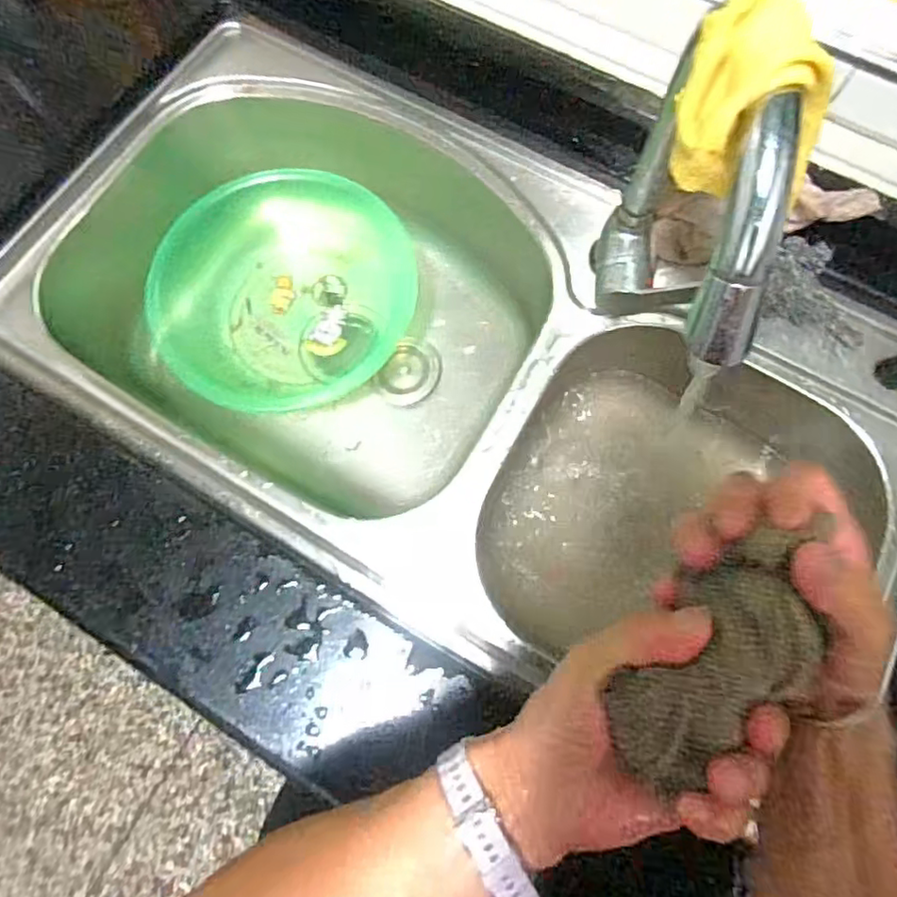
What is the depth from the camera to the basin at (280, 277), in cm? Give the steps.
Opposite edges: (143, 290), (419, 290)
Physical size parallel to the image plane ≈ 33.9 cm
Size in the image = 419 − 143 = 276 px
Focal length ≈ 600 px
Depth = focal length × physical size / size in the image = 600 × 33.9 / 276 = 73.7 cm
